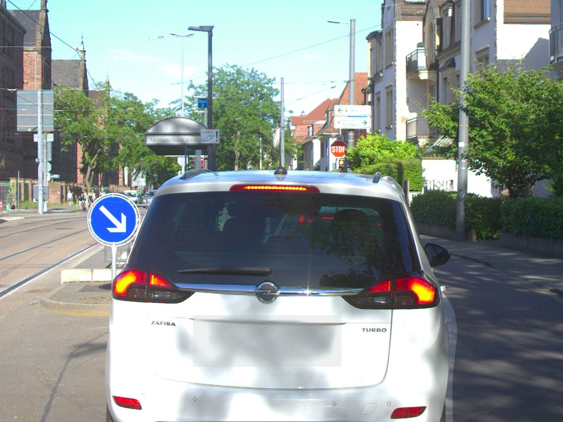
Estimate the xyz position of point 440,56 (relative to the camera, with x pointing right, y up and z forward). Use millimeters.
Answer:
(8701, 8403, 66039)

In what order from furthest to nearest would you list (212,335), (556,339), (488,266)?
(488,266), (556,339), (212,335)

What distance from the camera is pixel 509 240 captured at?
33626 mm

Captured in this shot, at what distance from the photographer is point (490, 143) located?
34.9 meters

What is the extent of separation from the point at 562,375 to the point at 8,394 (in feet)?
15.8

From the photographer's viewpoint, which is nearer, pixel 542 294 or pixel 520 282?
pixel 542 294

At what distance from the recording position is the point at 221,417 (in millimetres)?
5770

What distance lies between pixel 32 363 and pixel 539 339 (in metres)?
5.57

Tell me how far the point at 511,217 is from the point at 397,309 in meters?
29.0

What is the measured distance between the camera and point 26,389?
359 inches

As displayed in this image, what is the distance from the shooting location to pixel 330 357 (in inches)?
238

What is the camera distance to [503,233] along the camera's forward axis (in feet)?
112

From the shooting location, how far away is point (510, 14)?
49547mm

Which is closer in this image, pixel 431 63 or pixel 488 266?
pixel 488 266

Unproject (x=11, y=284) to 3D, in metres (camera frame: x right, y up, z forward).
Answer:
(-4.32, -1.17, 19.24)

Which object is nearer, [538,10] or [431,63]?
[538,10]

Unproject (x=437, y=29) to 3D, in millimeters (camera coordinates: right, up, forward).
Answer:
(8601, 9926, 66460)

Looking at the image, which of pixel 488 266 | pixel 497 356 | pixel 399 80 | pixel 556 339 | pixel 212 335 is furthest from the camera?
pixel 399 80

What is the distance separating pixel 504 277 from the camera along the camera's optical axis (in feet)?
72.2

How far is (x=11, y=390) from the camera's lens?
9.22m

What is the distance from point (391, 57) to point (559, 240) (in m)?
48.1

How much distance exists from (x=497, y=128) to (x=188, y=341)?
31.8 m

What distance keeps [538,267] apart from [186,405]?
19276 mm
